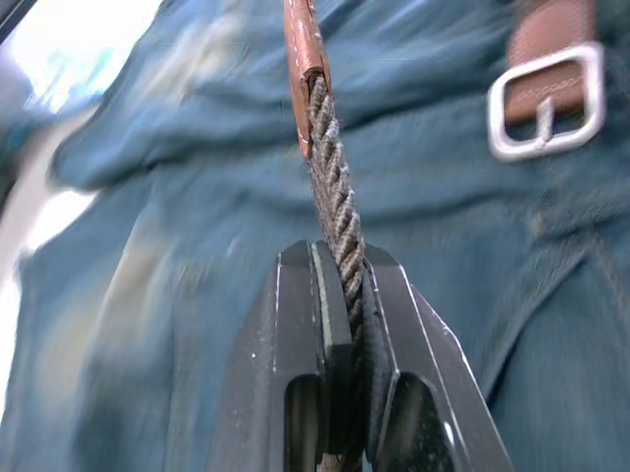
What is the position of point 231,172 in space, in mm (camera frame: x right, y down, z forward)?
(-60, -45, 275)

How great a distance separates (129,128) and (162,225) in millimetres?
137

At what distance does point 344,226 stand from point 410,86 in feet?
0.566

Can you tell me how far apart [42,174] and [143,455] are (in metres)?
0.345

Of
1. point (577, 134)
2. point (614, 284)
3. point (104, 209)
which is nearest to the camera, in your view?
point (614, 284)

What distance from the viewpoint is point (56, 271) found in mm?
349

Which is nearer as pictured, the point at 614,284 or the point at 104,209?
the point at 614,284

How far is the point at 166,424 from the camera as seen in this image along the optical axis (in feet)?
0.705

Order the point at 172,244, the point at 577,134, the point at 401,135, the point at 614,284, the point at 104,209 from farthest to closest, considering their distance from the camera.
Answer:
the point at 104,209 → the point at 172,244 → the point at 401,135 → the point at 577,134 → the point at 614,284

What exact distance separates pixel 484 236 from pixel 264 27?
269 millimetres

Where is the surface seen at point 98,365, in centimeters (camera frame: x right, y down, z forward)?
(-14.8, 8.8, 26.2)

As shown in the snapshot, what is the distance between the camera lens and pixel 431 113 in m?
0.210

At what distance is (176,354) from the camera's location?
9.10 inches

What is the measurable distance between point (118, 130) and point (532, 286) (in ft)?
1.260

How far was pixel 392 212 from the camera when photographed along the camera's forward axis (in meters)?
0.197

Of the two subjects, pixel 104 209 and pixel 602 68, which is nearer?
pixel 602 68

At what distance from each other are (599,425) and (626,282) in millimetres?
47

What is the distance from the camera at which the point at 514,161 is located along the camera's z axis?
0.173 metres

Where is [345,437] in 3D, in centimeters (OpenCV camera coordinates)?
(0.5, 3.4, 6.6)

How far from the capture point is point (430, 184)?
0.193 m

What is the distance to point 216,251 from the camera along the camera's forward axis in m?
0.253

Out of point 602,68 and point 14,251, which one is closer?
point 602,68

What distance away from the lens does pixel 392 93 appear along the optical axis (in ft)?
0.731
